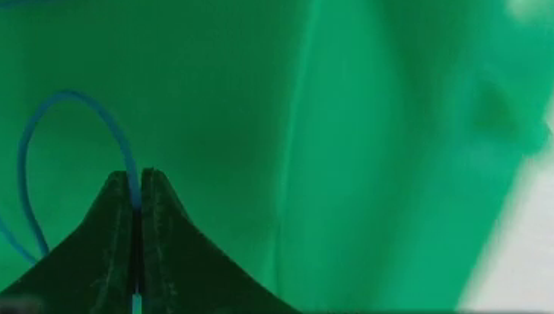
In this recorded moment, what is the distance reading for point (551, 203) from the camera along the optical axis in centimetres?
18.5

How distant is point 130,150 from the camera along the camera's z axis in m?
0.163

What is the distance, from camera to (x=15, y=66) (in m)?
0.148

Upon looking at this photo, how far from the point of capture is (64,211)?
0.174 meters

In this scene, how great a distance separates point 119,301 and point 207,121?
0.087 meters

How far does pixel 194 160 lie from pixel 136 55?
3.2cm

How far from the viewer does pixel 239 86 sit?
154 mm

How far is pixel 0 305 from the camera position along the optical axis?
3.1 centimetres

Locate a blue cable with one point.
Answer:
(113, 127)

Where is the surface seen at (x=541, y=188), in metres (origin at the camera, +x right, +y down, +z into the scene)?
(0.064, 0.007, 0.182)

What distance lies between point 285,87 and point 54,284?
3.42 inches

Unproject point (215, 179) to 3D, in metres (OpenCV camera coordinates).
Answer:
(-0.017, 0.005, 0.169)

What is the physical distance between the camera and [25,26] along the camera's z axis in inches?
5.59

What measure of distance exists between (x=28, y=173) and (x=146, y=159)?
0.109 ft

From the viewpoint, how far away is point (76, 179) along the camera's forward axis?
16.8 centimetres
